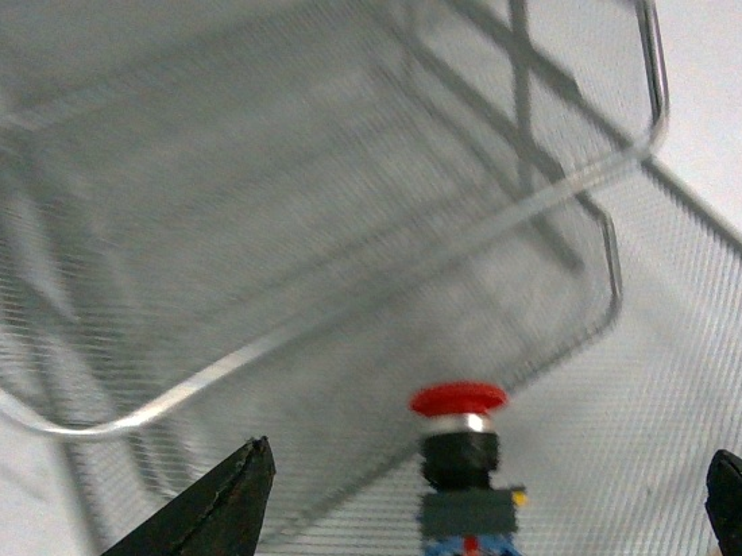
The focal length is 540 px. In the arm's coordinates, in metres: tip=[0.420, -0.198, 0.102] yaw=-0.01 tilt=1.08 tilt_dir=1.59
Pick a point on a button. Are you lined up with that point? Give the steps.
Button: pixel (466, 518)
Spot straight below the gripper: (467, 536)
Gap right in the image ≈ 0.000 m
Gap up in the image ≈ 0.005 m
Image right, in the arm's axes = (cos(yaw), sin(yaw)) = (cos(-0.01), sin(-0.01)) = (1.000, -0.010)
Image up, in the arm's axes = (-sin(yaw), cos(yaw)) = (0.010, 1.000)
Move = gap right × image right + gap up × image up = 0.000 × (1.000, -0.010) + 0.005 × (0.010, 1.000) = (0.000, 0.005) m
Goal = tip + move = (0.420, -0.198) + (0.000, 0.005) = (0.420, -0.193) m
Distance to move = √(0.000² + 0.005²) = 0.005 m
Lined up (within 0.02 m)? 0.005 < 0.02, so yes
